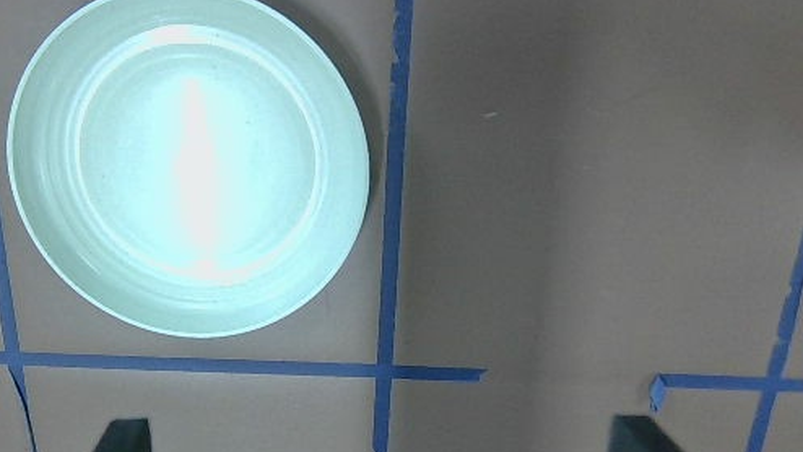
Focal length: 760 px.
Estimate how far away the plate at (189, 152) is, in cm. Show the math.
Actual span: about 19.7 cm
Edge pixels: (8, 159), (368, 159)
Span in pixels = 368 - 8 = 360 px
Depth = focal length * actual span / span in pixels = 760 * 19.7 / 360 = 41.6 cm
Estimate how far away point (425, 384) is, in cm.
47.9
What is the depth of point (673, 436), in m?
0.483
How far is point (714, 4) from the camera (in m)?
0.391
